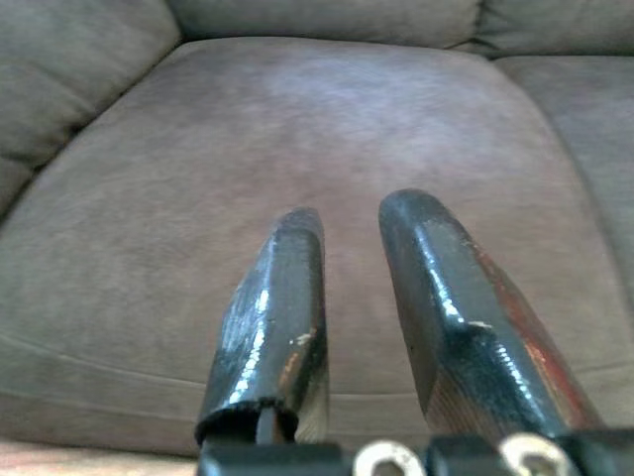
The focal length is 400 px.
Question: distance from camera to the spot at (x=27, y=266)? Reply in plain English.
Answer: 27.6 centimeters from the camera.

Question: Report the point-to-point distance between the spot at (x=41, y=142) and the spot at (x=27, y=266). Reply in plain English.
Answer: Somewhere around 11.8 centimeters.

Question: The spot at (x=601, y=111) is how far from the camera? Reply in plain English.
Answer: 42.9 centimeters.

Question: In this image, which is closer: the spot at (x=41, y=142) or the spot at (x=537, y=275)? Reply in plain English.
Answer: That would be the spot at (x=537, y=275).

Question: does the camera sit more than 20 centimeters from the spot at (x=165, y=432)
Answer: Yes.

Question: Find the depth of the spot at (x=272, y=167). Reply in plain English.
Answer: It's 31.9 centimeters away.

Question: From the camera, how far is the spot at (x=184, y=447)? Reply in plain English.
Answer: That's 30.2 centimeters.

